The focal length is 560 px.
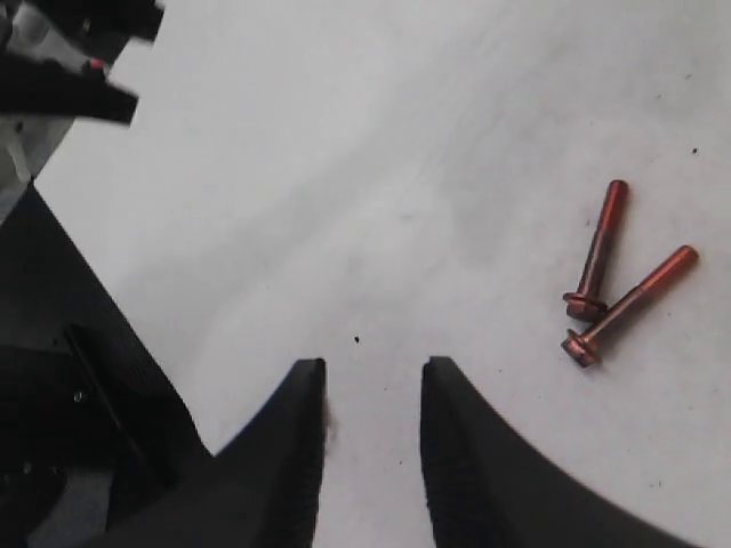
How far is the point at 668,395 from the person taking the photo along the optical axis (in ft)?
0.799

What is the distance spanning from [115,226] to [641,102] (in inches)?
17.15

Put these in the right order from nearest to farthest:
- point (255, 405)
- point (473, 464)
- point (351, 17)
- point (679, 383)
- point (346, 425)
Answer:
point (473, 464) < point (679, 383) < point (346, 425) < point (255, 405) < point (351, 17)

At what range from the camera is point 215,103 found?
1.607ft

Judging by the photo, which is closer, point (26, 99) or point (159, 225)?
point (26, 99)

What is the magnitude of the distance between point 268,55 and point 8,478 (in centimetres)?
37.2

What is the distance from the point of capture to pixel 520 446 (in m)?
0.089

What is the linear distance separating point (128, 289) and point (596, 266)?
1.223ft

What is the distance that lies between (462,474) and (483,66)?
308mm

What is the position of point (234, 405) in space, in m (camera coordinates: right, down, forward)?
(-0.091, 0.103, 0.371)

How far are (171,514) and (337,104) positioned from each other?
0.367 metres

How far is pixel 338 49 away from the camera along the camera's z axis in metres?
0.428

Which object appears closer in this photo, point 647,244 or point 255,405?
point 647,244

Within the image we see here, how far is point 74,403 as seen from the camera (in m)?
0.446

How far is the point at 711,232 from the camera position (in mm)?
255

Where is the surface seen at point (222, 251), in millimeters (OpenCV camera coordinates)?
(-114, 2, 426)

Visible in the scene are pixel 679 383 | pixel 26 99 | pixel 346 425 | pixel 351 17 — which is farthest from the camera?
pixel 351 17

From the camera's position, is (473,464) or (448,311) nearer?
(473,464)

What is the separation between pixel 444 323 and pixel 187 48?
39.2 cm

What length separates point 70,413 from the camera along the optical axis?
437 millimetres

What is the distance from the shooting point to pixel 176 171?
48.9 cm

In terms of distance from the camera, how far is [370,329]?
13.16 inches

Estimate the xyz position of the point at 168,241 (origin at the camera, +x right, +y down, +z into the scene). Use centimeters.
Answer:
(-16.8, -0.7, 46.5)
